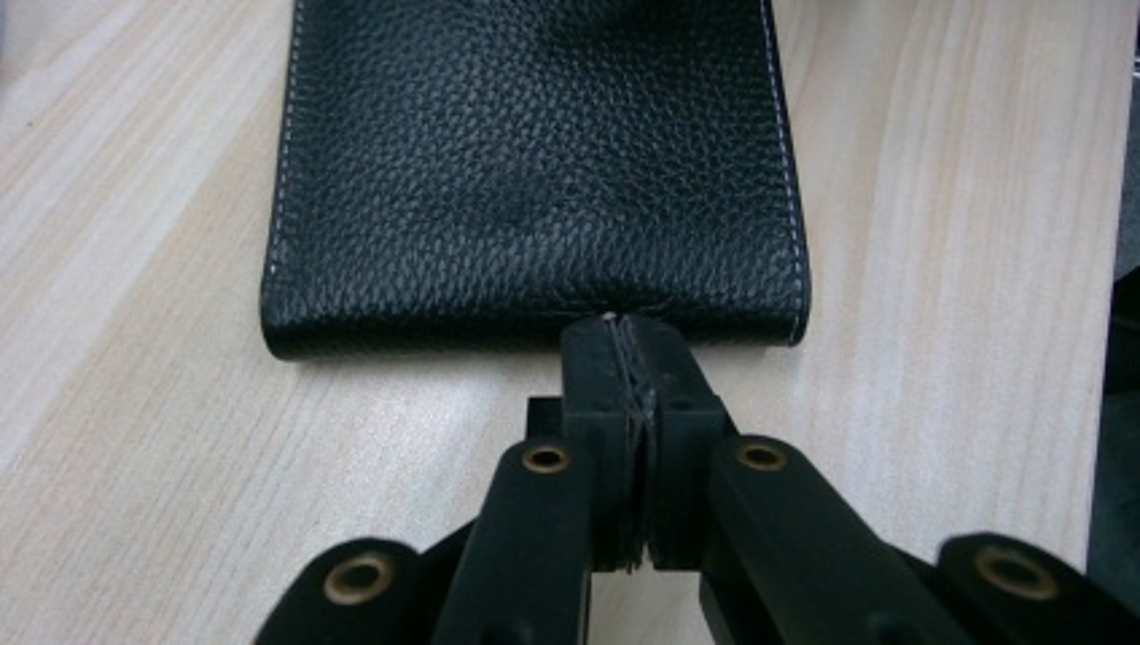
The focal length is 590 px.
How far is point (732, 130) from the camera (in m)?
0.119
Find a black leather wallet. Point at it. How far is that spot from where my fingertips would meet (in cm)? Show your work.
Where the fingertips would meet: at (619, 361), depth ≈ 11.4 cm
Black leather wallet: at (536, 167), depth ≈ 11.9 cm
Forward = object depth - fingertip depth = 11.9 - 11.4 = 0.5 cm
Right of the fingertips ≈ -1.6 cm
Down from the fingertips ≈ -3.9 cm
Total distance = √(forward² + right² + down²) = √(0.5² + (-1.6)² + (-3.9)²) = 4.2 cm
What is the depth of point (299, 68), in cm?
12.5
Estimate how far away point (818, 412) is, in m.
0.122
